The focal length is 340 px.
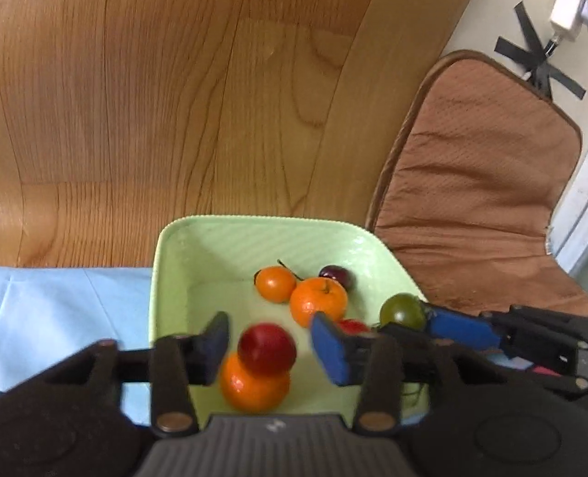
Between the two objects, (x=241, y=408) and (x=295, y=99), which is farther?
(x=295, y=99)

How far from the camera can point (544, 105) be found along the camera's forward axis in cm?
29.7

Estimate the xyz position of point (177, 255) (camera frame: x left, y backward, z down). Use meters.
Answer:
(0.079, -0.222, 0.012)

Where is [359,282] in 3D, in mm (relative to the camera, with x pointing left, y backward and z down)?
(-53, -272, 36)

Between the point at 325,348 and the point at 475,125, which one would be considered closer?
the point at 325,348

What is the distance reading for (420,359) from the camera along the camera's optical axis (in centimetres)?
9.4

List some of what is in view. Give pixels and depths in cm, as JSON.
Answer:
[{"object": "green bowl", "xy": [171, 264], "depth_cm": 21.1}, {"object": "red tomato", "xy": [267, 348], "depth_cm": 14.7}]

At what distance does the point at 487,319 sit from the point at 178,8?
25.8 centimetres

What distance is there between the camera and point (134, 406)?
0.529ft

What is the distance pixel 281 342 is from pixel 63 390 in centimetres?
10.3

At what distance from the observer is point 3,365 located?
0.474ft

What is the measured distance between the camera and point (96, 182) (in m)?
0.245

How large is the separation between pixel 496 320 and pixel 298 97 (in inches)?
8.15

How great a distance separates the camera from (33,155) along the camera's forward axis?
210mm

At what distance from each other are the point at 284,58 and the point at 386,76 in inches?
3.48

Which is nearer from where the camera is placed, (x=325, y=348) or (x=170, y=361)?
(x=170, y=361)

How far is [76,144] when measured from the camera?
21.8 cm

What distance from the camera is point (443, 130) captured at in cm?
28.6
